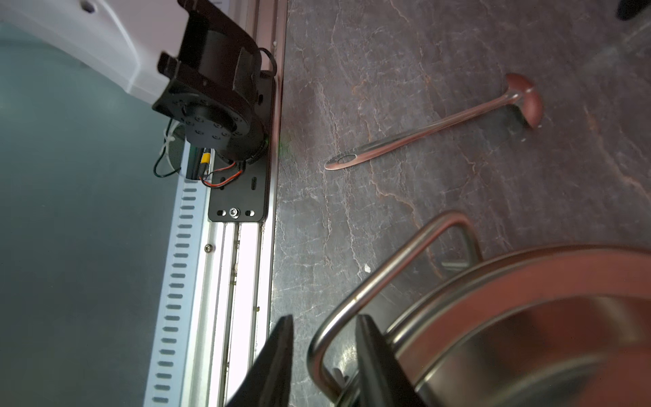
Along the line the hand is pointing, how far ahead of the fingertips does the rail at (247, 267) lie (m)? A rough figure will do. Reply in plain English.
0.15 metres in the pointing direction.

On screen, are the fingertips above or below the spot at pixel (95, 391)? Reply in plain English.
In the shot, the fingertips are above the spot at pixel (95, 391).

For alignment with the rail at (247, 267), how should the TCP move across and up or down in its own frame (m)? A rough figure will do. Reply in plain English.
Go 0.09 metres left and 0.10 metres down.

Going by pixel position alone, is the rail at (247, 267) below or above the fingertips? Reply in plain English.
The rail at (247, 267) appears above the fingertips in the shot.

